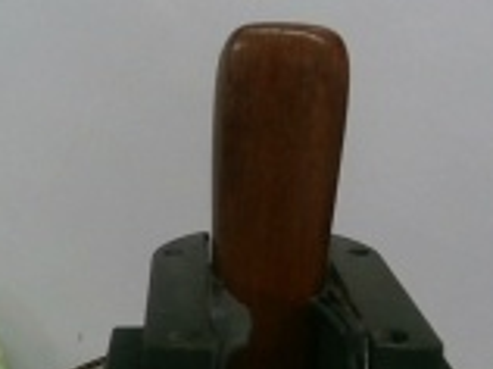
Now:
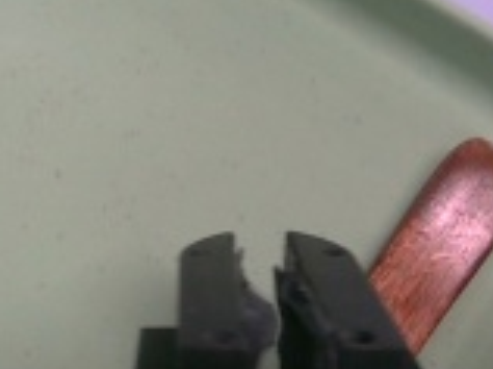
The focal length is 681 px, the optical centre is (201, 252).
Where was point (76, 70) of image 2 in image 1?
out of view
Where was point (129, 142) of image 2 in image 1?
out of view
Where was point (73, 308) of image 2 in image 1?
out of view
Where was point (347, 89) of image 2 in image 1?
out of view
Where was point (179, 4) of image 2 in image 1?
out of view
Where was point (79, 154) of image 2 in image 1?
out of view
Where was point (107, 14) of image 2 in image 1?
out of view
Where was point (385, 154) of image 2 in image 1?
out of view
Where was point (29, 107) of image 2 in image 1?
out of view
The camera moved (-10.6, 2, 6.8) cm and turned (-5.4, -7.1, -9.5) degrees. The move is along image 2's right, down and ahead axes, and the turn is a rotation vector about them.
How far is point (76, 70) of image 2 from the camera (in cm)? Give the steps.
In image 1: out of view, so can't triangulate
Depth by eye ≈ 13.7 cm
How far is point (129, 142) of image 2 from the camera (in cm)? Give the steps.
In image 1: out of view, so can't triangulate
Depth by eye ≈ 13.3 cm
